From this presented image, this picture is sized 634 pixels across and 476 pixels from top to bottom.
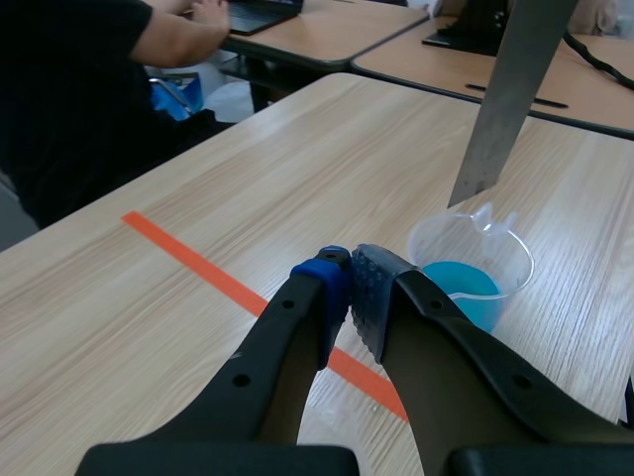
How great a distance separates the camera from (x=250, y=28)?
1.029m

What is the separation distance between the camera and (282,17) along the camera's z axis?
3.588ft

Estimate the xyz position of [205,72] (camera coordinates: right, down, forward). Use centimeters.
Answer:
(-67.6, -101.6, 227.7)

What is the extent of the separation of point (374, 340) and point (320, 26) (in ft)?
3.772

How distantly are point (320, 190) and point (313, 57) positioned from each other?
20.30 inches

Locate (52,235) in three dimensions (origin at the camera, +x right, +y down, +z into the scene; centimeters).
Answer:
(-32.6, -1.2, 47.0)

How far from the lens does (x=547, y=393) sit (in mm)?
46

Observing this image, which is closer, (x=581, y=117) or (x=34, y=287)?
(x=34, y=287)

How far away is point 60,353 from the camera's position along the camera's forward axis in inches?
13.79

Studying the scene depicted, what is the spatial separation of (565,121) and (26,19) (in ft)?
2.834

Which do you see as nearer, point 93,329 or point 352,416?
point 352,416

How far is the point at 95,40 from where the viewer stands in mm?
659

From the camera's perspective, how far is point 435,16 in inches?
42.30

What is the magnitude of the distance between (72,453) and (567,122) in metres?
0.760

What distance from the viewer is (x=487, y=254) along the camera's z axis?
34.1 centimetres

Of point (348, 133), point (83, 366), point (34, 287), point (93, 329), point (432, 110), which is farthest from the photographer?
point (432, 110)

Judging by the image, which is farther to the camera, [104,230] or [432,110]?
[432,110]

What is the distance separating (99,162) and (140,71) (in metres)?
0.216

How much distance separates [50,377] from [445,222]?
0.365m

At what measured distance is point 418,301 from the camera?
0.062 m

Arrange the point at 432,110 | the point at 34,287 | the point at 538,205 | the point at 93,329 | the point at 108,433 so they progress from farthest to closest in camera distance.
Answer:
the point at 432,110 → the point at 538,205 → the point at 34,287 → the point at 93,329 → the point at 108,433

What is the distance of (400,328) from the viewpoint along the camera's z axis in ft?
0.224

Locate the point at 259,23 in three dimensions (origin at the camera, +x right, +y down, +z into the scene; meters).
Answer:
(-0.168, -0.609, 1.059)
